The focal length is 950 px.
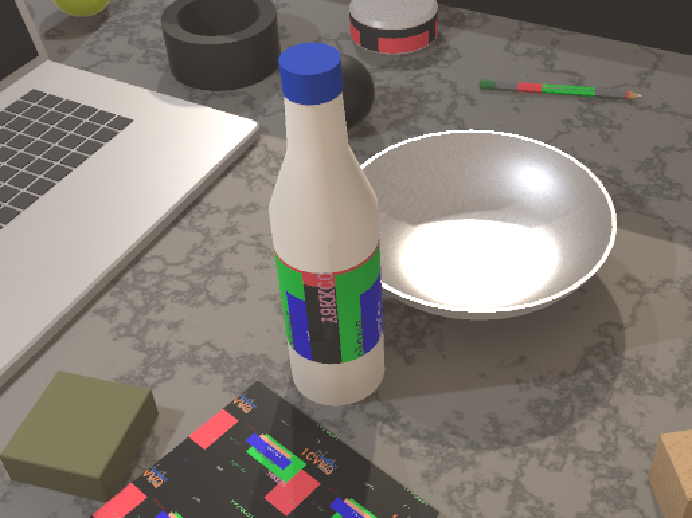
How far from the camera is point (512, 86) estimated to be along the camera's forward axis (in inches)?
32.96

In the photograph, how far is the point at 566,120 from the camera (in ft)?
2.646

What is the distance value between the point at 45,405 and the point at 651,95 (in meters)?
0.564

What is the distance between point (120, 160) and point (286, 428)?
30.8 cm

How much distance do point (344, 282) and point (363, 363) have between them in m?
0.073

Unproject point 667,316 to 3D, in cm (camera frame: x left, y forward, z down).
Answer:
(-21.9, 63.4, 3.9)

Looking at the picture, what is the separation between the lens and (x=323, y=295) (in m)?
0.529

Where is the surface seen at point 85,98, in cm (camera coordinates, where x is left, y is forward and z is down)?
(22.7, 84.5, -14.0)

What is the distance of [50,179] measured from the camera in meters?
0.762

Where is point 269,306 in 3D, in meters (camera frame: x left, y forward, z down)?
(0.053, 0.662, 0.033)

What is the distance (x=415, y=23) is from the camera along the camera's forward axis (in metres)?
0.875

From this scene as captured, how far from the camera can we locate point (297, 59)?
46.0 centimetres

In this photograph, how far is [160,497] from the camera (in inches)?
21.43

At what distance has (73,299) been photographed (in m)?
0.661

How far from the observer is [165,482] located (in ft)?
1.809
